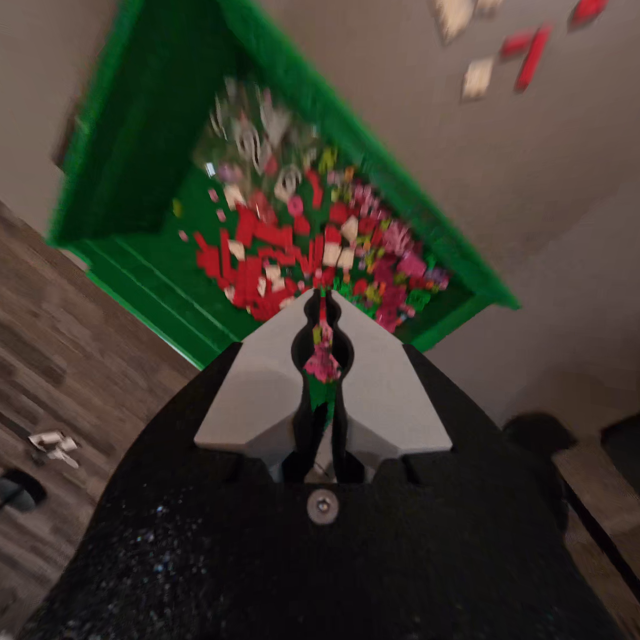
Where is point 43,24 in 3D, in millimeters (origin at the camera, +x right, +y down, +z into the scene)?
(-247, -263, 240)

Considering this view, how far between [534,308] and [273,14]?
0.345 meters

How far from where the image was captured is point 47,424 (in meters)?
1.779

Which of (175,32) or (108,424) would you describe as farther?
(108,424)

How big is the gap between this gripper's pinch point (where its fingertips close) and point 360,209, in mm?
140

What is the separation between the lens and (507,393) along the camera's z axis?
30.5 cm

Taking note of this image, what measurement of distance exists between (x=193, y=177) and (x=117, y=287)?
13.0cm

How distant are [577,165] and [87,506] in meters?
3.092

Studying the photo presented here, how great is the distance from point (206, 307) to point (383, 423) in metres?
0.248

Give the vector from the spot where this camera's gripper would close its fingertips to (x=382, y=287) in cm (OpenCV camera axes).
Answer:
(6.4, -1.8, 12.4)

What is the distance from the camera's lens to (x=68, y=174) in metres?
0.185

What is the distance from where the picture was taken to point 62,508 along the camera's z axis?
6.893ft

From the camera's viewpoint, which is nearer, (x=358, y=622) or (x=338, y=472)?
(x=358, y=622)

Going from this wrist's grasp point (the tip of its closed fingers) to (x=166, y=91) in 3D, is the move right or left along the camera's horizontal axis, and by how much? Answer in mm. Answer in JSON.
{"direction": "left", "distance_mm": 108}

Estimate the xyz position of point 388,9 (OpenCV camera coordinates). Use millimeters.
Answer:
(52, -233, 201)

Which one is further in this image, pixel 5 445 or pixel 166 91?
pixel 5 445

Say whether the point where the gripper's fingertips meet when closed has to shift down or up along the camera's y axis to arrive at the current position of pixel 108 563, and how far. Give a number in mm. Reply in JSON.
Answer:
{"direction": "down", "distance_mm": 56}

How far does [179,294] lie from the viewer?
26.4 cm

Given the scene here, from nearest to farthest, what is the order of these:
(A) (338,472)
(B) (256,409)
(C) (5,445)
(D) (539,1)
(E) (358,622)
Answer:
(E) (358,622) → (B) (256,409) → (D) (539,1) → (A) (338,472) → (C) (5,445)

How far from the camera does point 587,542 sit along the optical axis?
1.392 meters

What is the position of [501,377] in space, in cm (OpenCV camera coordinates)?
(20.2, 6.4, 29.9)

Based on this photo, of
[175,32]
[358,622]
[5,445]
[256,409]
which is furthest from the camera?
[5,445]

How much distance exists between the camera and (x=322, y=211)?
262 millimetres

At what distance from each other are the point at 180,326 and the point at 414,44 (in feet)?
0.973

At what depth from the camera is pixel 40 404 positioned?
171.5cm

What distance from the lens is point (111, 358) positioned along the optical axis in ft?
4.789

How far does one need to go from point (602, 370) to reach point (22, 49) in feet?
2.119
